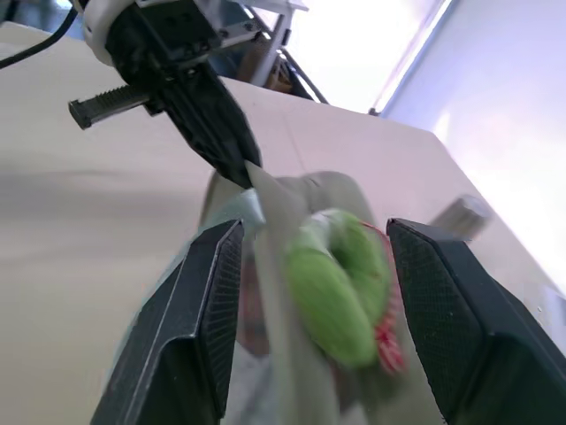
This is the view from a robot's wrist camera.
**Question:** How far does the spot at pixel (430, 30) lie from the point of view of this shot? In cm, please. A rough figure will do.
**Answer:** 105

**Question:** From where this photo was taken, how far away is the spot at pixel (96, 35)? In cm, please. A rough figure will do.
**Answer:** 18

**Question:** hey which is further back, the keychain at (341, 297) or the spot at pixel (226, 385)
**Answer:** keychain at (341, 297)

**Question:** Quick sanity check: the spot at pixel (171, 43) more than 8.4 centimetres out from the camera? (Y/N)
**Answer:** Y

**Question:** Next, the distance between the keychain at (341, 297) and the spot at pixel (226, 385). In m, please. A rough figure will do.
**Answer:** 0.08

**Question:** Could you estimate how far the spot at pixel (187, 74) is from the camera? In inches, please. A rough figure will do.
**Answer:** 7

